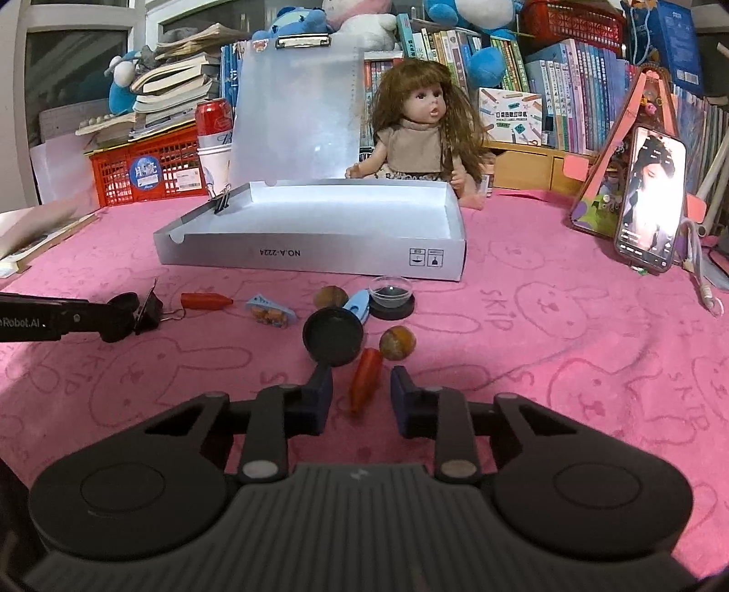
Would a camera move just long enough to touch the brown ball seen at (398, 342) be too short to touch the doll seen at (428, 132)? Yes.
Suppose the photo is turned upside down. Does the doll end up nearer the top than the brown ball? No.
